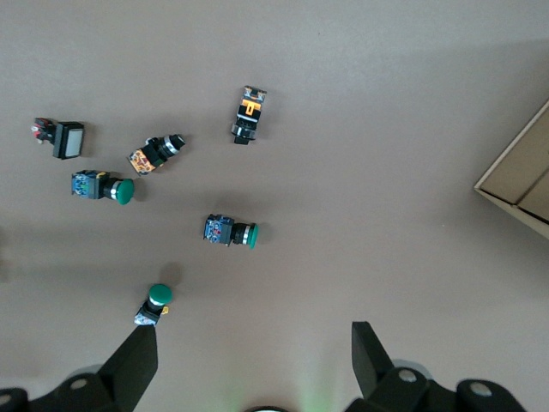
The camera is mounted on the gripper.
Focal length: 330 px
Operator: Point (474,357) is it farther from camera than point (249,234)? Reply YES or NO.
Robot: YES
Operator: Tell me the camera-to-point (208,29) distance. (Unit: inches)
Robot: 16.8 inches
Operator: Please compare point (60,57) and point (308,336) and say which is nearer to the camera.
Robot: point (60,57)
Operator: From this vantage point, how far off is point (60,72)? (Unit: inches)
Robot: 17.6 inches
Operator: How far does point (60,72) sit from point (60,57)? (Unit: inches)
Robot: 0.7 inches
